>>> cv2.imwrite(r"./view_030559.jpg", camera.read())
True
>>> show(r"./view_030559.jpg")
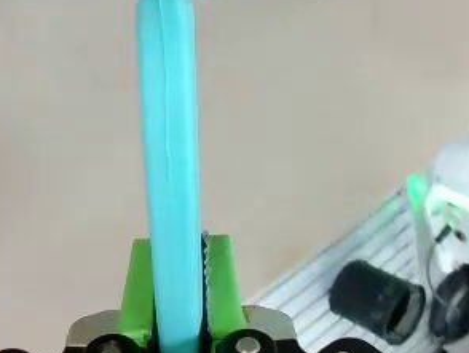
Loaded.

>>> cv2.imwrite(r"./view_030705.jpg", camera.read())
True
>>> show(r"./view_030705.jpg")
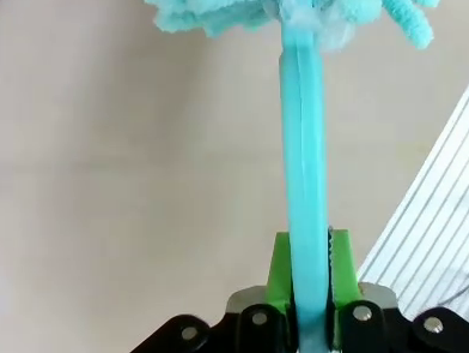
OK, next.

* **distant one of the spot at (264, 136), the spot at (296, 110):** The spot at (264, 136)
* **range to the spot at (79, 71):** 29.5 centimetres
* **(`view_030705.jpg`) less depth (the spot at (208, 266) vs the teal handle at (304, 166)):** The teal handle at (304, 166)
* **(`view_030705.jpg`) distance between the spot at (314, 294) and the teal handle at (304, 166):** 3.7 centimetres
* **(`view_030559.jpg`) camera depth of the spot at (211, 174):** 41.0 centimetres
